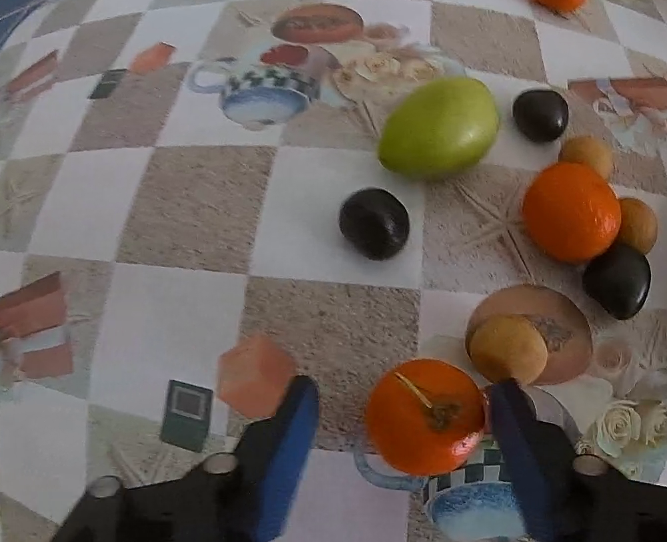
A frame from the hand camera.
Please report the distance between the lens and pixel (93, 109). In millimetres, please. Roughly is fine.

About 205 millimetres.

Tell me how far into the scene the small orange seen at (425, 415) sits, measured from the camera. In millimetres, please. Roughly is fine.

About 106 millimetres.

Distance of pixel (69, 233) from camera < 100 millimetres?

No.

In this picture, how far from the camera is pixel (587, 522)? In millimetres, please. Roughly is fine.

About 53 millimetres.

